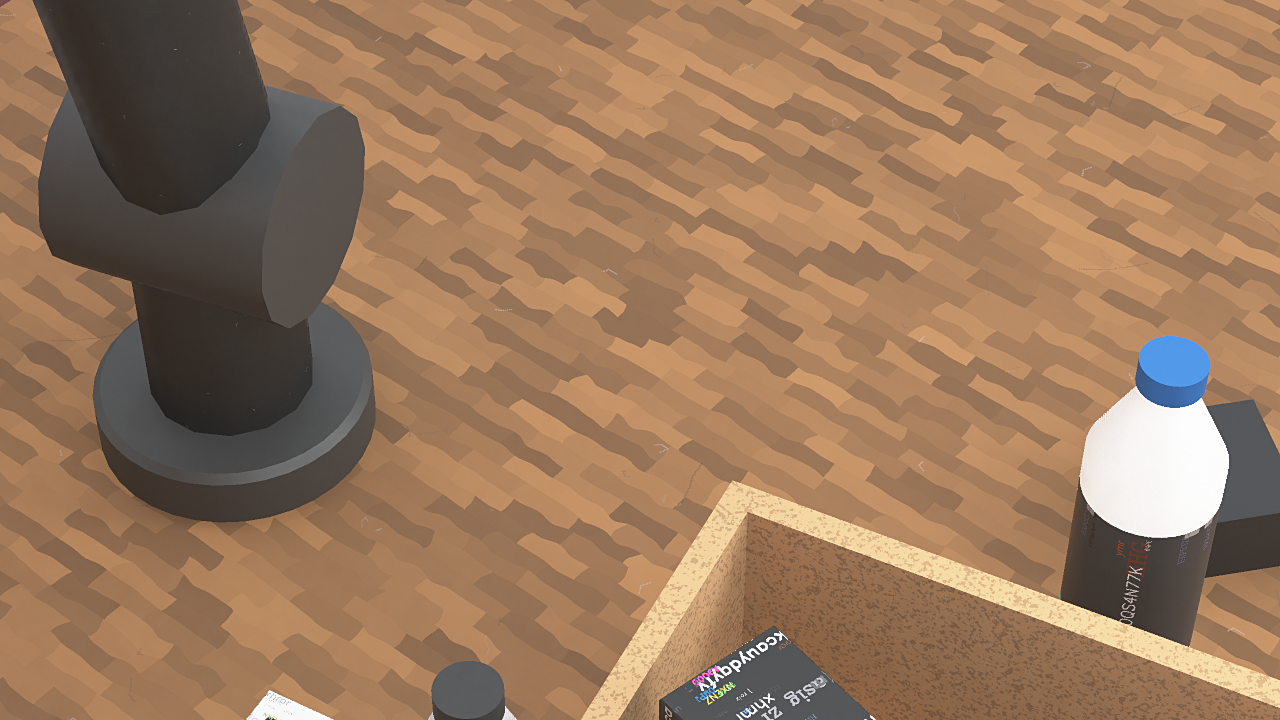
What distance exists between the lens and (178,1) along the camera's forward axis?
118.0 centimetres

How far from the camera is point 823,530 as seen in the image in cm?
124.7

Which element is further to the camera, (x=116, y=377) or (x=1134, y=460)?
(x=116, y=377)

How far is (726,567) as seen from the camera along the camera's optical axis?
125.2cm

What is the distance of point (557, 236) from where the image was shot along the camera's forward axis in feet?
5.094

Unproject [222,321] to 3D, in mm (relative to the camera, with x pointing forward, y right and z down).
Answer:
(1348, -195, -18)

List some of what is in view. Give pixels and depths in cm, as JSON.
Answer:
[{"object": "bottle", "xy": [1149, 498], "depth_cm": 123.8}]

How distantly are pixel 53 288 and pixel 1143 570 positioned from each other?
0.605 meters

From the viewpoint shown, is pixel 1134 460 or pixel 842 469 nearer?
pixel 1134 460

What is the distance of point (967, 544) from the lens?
140.1 cm

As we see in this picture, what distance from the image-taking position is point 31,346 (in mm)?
1494

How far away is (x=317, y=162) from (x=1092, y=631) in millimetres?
406

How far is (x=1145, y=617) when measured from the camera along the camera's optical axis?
129.1cm

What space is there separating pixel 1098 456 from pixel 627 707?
237 millimetres

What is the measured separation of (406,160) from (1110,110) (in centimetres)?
39.7

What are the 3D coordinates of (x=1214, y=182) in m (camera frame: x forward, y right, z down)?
(1.583, 0.316, -0.098)

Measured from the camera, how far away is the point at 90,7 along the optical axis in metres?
1.167
